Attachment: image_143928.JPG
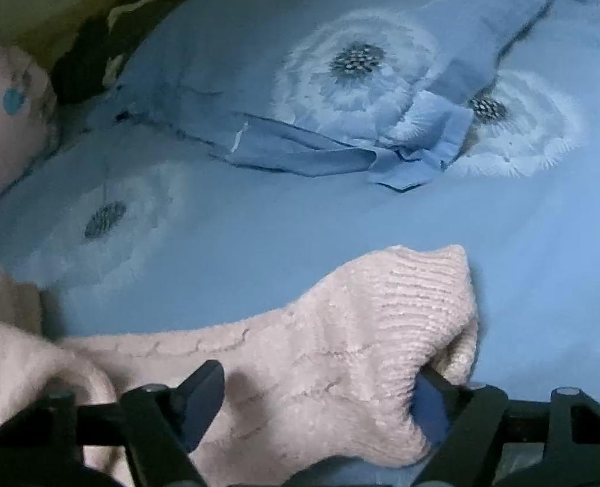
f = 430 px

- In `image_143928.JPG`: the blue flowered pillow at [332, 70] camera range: 25.7cm
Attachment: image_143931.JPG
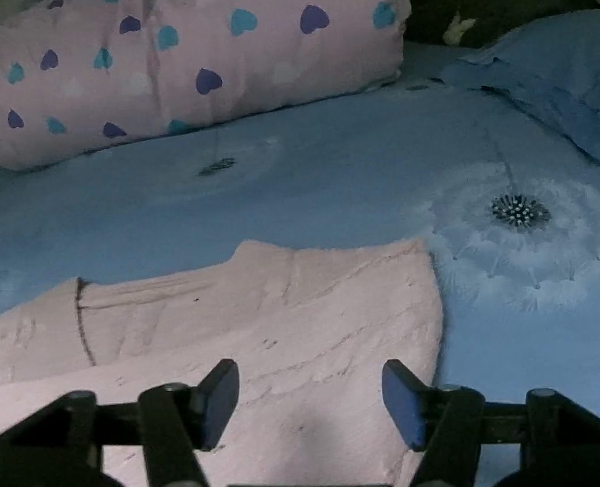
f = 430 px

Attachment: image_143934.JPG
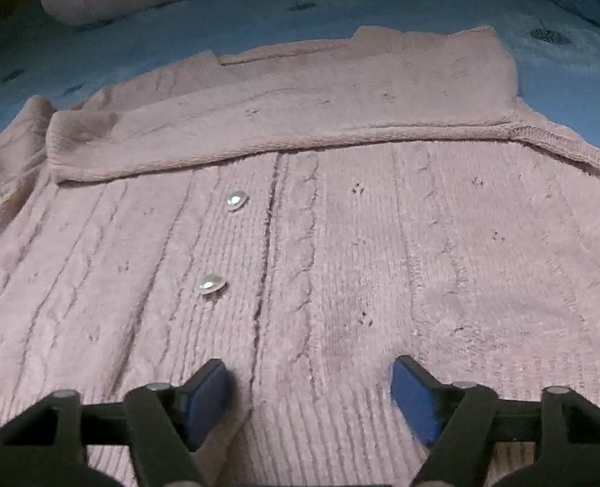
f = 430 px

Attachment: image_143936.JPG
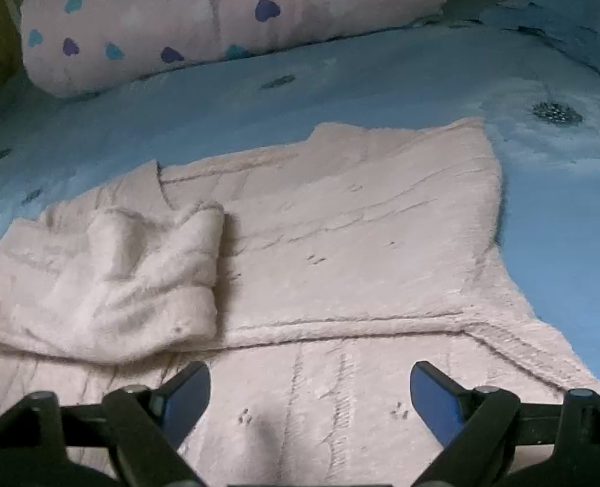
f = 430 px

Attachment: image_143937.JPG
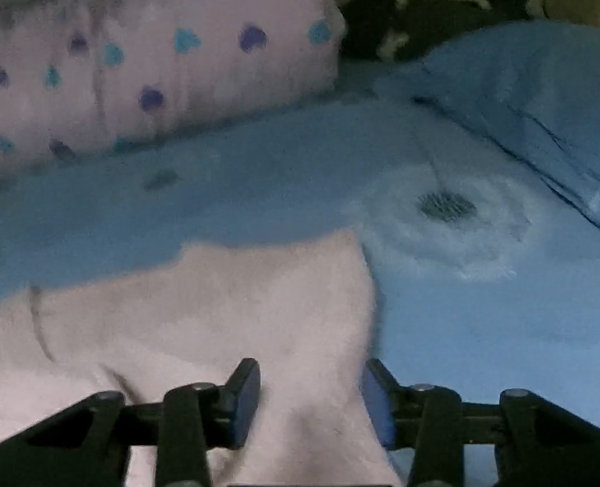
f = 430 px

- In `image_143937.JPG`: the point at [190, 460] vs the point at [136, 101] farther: The point at [136, 101]
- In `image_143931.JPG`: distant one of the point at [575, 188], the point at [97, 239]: The point at [97, 239]
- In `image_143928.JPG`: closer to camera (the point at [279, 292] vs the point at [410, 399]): The point at [410, 399]
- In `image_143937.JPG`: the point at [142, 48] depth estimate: 59.7cm
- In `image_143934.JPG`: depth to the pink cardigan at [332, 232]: 21.4cm
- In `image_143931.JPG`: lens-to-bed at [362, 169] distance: 44.2cm
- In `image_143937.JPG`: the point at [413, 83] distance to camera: 65.8cm
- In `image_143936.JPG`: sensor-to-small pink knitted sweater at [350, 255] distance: 23.4cm
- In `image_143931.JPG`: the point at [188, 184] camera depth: 52.9cm
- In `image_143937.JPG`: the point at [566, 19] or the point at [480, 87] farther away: The point at [566, 19]
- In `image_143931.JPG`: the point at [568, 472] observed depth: 5.0cm
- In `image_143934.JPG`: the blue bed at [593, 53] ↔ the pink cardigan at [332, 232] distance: 39.8cm
